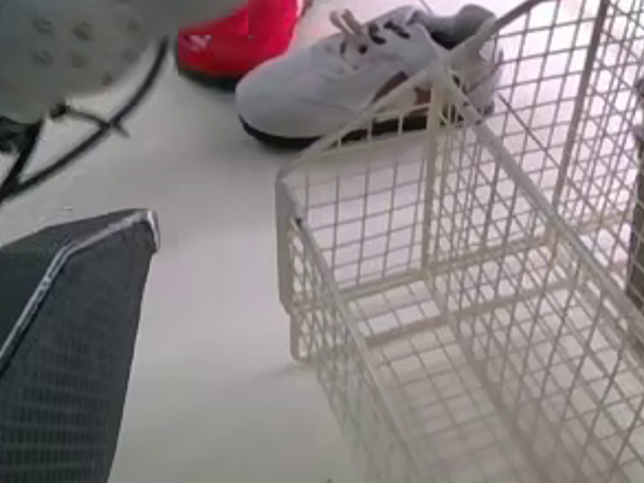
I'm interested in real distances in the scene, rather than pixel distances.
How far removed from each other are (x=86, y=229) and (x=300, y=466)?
28.6 cm

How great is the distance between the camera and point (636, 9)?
0.988 ft

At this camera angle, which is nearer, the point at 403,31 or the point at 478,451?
the point at 478,451

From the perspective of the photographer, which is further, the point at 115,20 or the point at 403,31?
the point at 403,31

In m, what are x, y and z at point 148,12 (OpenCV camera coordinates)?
(-0.051, -0.068, 0.254)

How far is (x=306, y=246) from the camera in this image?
31.0 cm

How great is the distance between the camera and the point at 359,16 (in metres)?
0.620

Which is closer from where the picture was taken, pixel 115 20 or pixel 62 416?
pixel 62 416

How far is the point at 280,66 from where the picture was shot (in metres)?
0.510

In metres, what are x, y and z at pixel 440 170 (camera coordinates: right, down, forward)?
(0.048, -0.030, 0.353)

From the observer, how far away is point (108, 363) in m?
0.089

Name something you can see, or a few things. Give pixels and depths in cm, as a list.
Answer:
- basket [500, 407]: 38.1 cm
- small white shoe [357, 71]: 49.6 cm

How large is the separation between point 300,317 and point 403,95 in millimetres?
122

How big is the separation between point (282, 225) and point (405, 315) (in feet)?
0.376

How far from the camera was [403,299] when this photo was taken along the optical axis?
0.424m

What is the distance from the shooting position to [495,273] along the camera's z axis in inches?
16.23

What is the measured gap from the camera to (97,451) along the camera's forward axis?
86 millimetres
